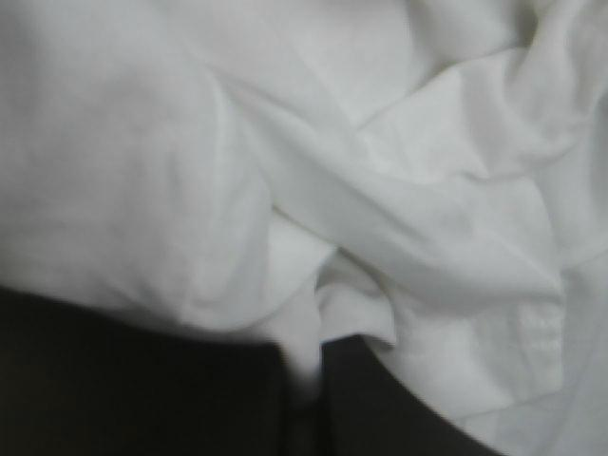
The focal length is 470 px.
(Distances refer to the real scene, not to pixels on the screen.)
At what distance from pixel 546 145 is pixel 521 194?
1.5 centimetres

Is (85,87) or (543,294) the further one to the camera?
(543,294)

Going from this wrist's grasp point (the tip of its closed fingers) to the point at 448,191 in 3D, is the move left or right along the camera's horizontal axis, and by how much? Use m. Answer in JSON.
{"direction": "right", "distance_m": 0.038}

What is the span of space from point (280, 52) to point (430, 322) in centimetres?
8.6

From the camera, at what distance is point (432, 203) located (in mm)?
122

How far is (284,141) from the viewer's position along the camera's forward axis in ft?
0.36

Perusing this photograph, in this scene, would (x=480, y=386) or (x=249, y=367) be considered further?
(x=480, y=386)

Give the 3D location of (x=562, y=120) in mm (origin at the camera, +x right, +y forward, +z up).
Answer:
(72, 131, 23)

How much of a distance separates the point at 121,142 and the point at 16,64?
25 mm

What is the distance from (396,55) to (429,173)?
3.2cm

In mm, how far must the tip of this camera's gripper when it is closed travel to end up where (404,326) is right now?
31

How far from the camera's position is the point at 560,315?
0.486 feet

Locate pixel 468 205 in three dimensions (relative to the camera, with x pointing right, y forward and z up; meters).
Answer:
(0.046, 0.129, 0.000)

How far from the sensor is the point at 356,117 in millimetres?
119

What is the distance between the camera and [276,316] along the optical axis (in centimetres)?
10.1

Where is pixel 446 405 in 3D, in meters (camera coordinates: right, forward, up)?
(0.041, 0.135, -0.057)

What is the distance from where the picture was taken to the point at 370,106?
0.12 metres

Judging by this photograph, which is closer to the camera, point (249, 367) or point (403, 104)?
point (249, 367)

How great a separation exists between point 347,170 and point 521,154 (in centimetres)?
5.2

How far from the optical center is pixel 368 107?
120mm

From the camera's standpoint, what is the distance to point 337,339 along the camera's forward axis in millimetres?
92

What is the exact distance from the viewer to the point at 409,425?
0.214 ft

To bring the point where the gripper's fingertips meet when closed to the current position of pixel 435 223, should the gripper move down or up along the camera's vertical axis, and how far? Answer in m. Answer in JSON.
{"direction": "up", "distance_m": 0.027}

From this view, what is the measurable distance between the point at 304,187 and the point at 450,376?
7.2 centimetres

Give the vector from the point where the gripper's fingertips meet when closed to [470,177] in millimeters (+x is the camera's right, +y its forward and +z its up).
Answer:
(45, 10, 39)
